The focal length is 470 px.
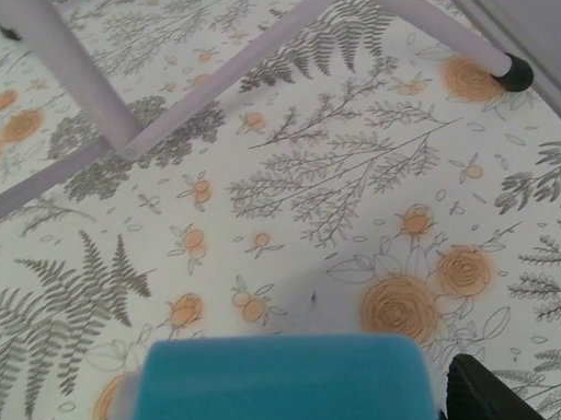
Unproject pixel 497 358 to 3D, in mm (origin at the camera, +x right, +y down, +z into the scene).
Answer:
(106, 72, 218)

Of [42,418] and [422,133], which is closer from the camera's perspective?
[42,418]

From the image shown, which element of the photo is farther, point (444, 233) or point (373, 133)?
point (373, 133)

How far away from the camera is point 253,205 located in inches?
11.51

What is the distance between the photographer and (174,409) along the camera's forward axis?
0.07 meters

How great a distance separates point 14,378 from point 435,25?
0.968ft

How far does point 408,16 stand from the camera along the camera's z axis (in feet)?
0.75

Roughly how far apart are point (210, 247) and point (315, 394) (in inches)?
8.70

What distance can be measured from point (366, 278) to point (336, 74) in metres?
0.15

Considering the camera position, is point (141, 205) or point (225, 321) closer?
point (225, 321)

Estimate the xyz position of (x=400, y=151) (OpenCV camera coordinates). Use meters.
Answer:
(0.075, -0.037, 0.290)

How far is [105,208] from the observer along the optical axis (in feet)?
1.03

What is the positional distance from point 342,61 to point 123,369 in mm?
245

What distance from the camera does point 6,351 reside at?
0.28 metres

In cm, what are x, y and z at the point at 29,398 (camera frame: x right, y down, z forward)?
(-13.4, 10.1, 26.0)

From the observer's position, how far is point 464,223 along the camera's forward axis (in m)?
0.26

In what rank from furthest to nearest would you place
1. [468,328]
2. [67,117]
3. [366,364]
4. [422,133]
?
[67,117] > [422,133] > [468,328] > [366,364]

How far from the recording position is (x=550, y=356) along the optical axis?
21.3cm

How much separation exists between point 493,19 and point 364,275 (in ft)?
0.71

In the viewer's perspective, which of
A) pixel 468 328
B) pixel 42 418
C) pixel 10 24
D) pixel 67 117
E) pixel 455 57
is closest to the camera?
pixel 10 24

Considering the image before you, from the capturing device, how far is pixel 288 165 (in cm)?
30.2

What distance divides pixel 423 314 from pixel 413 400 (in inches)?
7.09

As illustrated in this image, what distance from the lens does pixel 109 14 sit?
0.42 m
